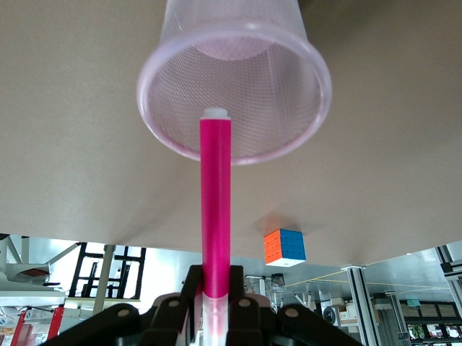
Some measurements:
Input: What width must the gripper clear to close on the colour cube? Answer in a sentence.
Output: The colour cube has a width of 8.2 cm.
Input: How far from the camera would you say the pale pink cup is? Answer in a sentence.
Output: The distance between the camera and the pale pink cup comes out to 18.3 cm.
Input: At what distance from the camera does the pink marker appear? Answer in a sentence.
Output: The estimated depth of the pink marker from the camera is 12.3 cm.
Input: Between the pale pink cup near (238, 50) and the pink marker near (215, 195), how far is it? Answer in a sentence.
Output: The real-world distance between the pink marker and the pale pink cup is approximately 10.9 cm.
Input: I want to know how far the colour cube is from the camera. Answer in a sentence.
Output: The distance from the camera to the colour cube is 54.8 cm.
